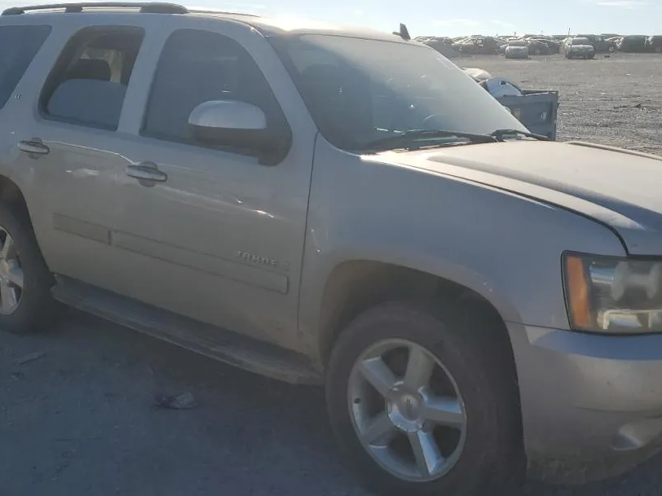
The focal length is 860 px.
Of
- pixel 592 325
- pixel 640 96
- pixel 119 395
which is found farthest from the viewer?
pixel 640 96

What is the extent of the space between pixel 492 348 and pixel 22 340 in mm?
3374

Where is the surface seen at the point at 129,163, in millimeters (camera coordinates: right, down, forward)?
(-1033, -434, 4458)

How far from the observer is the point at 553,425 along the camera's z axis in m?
3.05

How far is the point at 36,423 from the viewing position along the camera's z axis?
4312mm

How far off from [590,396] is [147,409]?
2.44 m

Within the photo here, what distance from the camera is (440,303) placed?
133 inches

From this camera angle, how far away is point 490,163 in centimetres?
356

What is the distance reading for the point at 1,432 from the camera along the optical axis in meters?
4.22

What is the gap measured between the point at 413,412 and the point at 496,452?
396 mm

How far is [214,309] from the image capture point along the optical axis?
4194 mm

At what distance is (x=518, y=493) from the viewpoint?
12.1 feet

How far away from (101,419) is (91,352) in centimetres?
98

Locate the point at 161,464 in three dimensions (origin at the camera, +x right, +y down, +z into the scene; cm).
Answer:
(-77, 98, 391)

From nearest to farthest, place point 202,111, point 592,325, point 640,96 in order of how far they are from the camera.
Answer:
point 592,325, point 202,111, point 640,96

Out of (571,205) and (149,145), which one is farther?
(149,145)

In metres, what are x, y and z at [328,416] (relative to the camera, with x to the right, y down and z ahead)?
(-0.01, 0.84, 4.27)

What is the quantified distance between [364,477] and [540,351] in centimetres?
106

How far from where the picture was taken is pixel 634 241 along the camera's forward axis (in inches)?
116

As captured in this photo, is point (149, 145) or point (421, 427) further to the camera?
point (149, 145)

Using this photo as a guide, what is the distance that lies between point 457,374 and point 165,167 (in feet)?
6.18

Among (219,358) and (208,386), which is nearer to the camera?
(219,358)

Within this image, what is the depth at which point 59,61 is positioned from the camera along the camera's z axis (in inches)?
202
